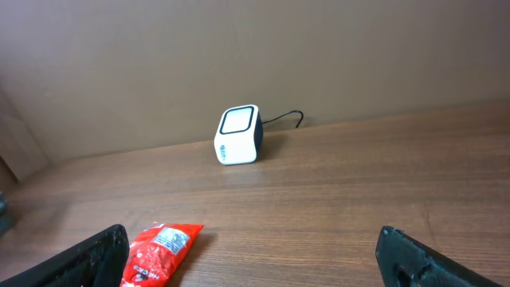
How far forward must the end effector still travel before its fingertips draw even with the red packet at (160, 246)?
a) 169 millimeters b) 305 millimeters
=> a)
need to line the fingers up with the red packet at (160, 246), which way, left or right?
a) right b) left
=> b)
